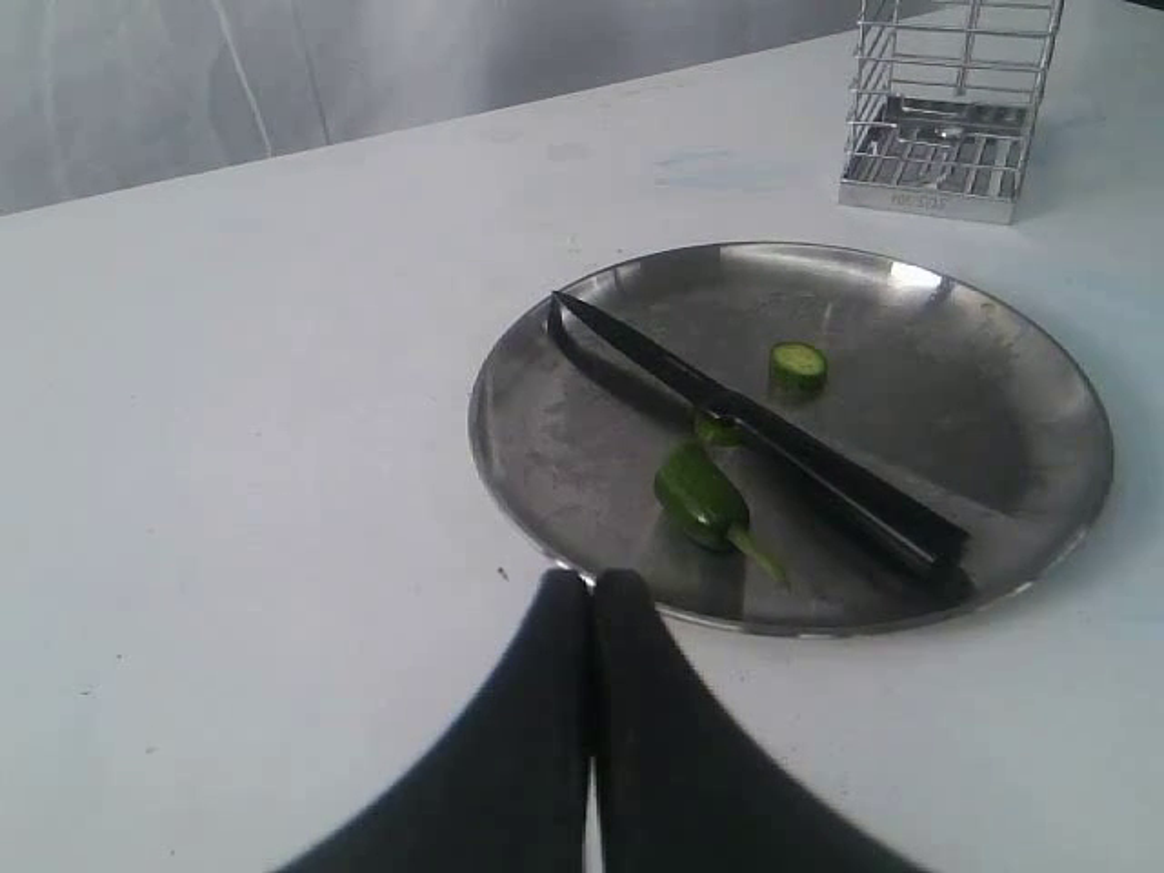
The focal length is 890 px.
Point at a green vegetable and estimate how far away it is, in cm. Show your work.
Pixel: (697, 495)
Edges: (697, 542), (747, 502)
Size in the image = sqrt((747 - 697)^2 + (542 - 502)^2) = 64 px
Actual size: about 2.4 cm
Distance = focal length * actual size / size in the image = 890 * 2.4 / 64 = 33.4 cm
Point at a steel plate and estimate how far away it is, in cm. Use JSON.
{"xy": [952, 395], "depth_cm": 38.6}
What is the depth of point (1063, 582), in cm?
30.5
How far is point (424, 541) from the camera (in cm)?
33.6
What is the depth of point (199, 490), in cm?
36.8
